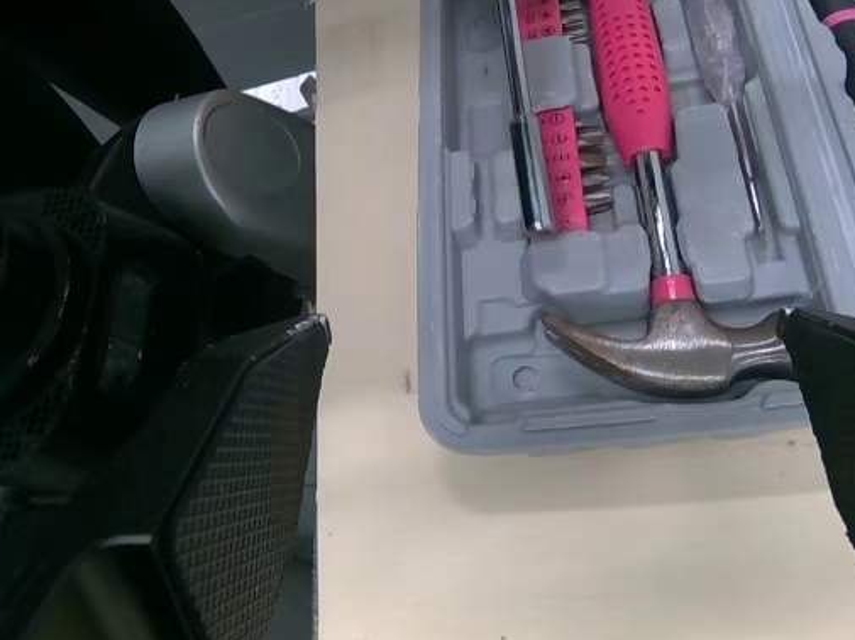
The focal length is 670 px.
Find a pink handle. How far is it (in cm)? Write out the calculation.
Position in the image: (632, 80)
Edges: (594, 49), (658, 39)
Size in the image = √((658 - 594)² + (49 - 39)²) = 65 px
True size ≈ 2.1 cm
Distance = focal length × true size / size in the image = 670 × 2.1 / 65 = 21.6 cm
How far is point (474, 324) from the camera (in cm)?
20.5
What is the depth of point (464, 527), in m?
0.19
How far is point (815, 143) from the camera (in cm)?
19.2
